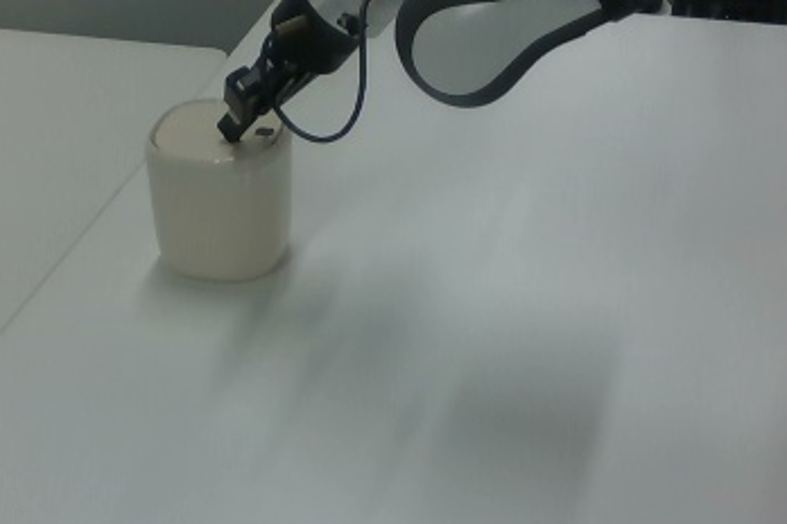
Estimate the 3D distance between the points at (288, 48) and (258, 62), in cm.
3.2
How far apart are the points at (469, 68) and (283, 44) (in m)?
0.210
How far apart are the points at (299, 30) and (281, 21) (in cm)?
2.1
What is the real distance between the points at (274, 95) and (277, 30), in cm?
6.7
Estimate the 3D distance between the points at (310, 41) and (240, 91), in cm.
7.3
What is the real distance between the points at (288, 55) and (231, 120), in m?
0.111
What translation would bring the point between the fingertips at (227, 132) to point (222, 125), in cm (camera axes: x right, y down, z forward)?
-0.4, -0.3, -1.8
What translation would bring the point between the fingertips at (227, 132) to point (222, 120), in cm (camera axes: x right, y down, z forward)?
-0.4, -0.7, -2.0
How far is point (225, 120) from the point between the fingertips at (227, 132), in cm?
2.3
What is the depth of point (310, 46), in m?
1.132
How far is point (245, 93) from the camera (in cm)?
115.9
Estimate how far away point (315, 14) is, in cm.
114.3
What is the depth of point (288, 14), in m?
1.134
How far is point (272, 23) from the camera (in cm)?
115.2
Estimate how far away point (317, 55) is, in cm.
113.8
